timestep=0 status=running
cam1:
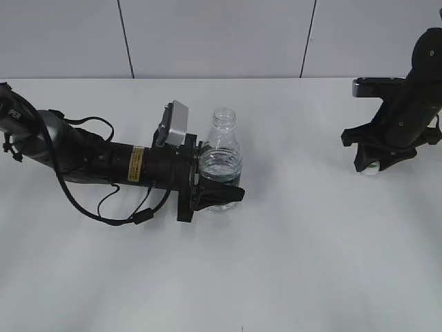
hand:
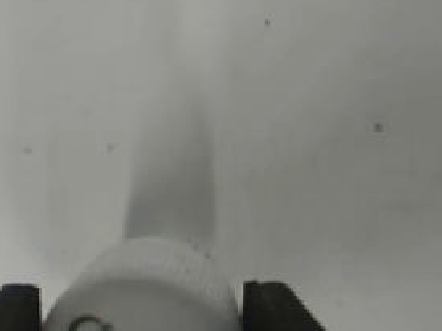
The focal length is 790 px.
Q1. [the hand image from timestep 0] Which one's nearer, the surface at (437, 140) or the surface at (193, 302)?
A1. the surface at (193, 302)

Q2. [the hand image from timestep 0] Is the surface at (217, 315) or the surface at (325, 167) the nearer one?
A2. the surface at (217, 315)

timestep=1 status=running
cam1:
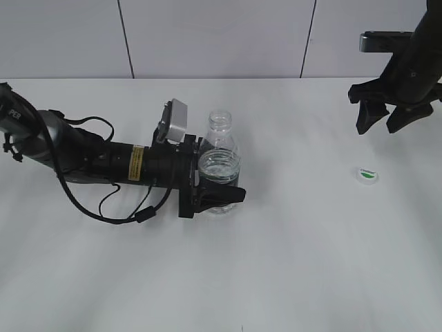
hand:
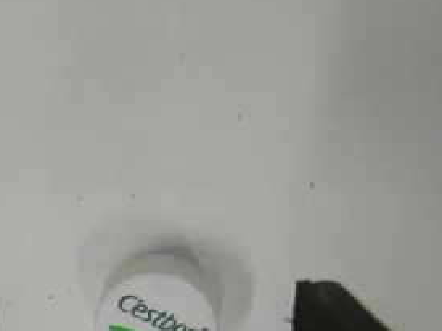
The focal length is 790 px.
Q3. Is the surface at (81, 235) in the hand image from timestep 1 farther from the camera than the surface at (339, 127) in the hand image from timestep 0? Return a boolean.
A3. true

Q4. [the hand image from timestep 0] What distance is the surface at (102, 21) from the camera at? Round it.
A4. 5 inches

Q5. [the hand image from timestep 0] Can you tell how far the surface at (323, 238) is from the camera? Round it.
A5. 5 inches

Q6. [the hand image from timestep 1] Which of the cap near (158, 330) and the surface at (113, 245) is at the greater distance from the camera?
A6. the surface at (113, 245)

